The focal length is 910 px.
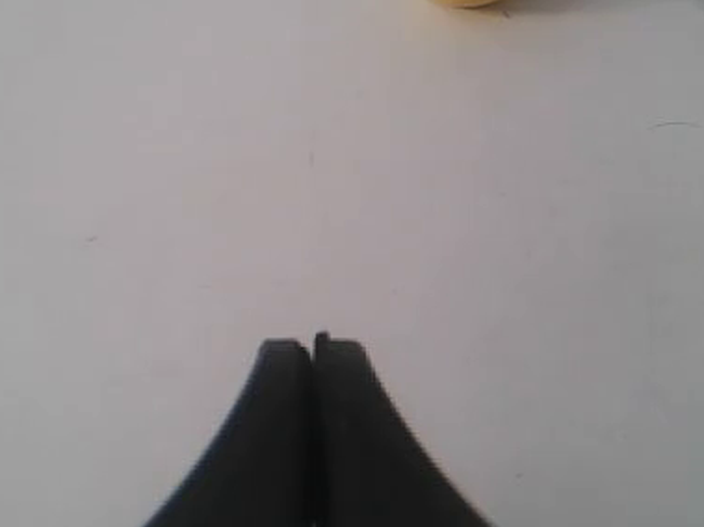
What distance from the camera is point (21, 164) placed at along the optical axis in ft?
1.15

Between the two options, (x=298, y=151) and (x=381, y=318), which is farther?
(x=298, y=151)

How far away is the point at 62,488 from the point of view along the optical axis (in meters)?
0.25

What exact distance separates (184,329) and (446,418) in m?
0.09

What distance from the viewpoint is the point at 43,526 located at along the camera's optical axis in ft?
0.81

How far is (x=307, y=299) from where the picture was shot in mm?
296

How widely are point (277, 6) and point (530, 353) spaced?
22.0cm

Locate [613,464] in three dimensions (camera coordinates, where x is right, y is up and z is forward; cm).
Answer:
(6.8, -5.2, 25.2)

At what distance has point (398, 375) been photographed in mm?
274

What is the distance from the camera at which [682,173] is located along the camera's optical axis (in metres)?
0.33

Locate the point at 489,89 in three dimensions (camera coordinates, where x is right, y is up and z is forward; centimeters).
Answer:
(5.5, 7.0, 36.5)

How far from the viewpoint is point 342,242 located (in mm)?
312

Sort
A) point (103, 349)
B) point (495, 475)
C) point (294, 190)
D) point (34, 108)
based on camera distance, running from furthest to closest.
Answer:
1. point (34, 108)
2. point (294, 190)
3. point (103, 349)
4. point (495, 475)

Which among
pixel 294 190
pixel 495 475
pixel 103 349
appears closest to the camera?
pixel 495 475

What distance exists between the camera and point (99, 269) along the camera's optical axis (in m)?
0.31

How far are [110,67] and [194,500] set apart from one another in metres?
0.34

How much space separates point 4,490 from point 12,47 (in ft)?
0.75

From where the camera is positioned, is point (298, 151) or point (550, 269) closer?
point (550, 269)

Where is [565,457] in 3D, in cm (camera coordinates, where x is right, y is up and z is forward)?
(5.6, -5.1, 25.5)

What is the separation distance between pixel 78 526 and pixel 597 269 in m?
0.17

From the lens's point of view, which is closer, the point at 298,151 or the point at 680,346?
the point at 680,346

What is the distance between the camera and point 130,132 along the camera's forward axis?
1.179ft

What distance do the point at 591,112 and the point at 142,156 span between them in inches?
6.84
